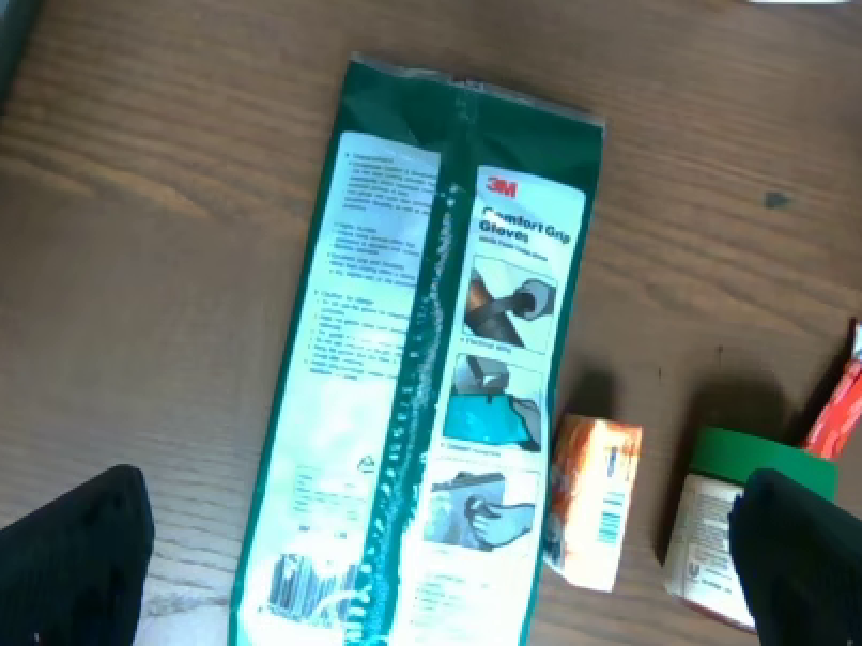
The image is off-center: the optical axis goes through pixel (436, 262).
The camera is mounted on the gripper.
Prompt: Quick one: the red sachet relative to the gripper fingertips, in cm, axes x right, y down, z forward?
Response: (23.3, 3.7, 28.4)

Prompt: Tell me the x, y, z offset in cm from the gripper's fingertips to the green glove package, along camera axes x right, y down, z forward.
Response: (-0.1, 1.1, 22.6)

